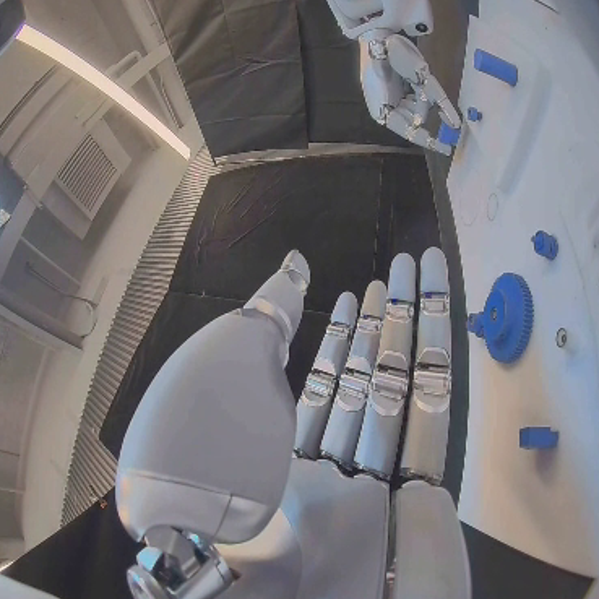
Input: I need to know: is the spot at pixel (276, 135) over 50 cm from the camera?
Output: yes
Input: Q: distance between the spot at pixel (314, 314) and the spot at pixel (119, 208)? Round it.
Output: 204 cm
Input: The spot at pixel (119, 208) is how far from the camera? Round it.
Output: 157 cm
Input: How far into the scene is the spot at pixel (148, 158), counting from the camera? Round it.
Output: 187 cm
Input: Okay, the spot at pixel (314, 314) versus the spot at pixel (133, 213): which one's closer to the camera?
Output: the spot at pixel (314, 314)
Input: how about the spot at pixel (463, 262), is it farther than 10 cm from the camera
Output: yes
Input: Estimate the distance that separates the spot at pixel (463, 262) and the spot at pixel (148, 158). Round it.
Output: 272 cm
Input: what depth is the spot at pixel (294, 135) at
Round it.
Output: 112 cm
